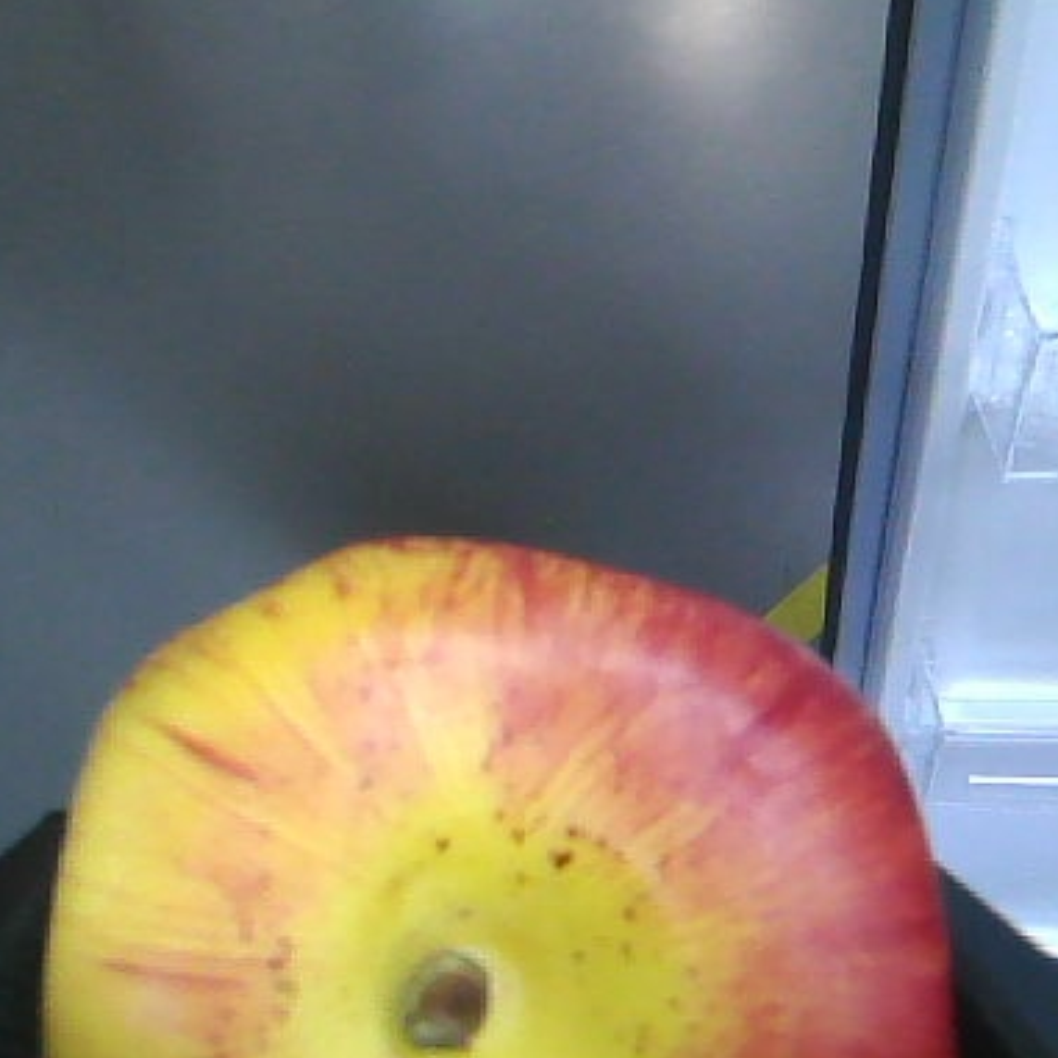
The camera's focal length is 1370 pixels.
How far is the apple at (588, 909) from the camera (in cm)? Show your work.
Real size ≈ 6.0 cm
Opposite edges: (54, 909), (939, 909)
Apparent size = 939 - 54 = 885 px
Distance = focal length · real size / apparent size = 1370 · 6.0 / 885 = 9.3 cm
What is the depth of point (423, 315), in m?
1.867
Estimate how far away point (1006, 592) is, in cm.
76.8
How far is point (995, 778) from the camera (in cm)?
83.4
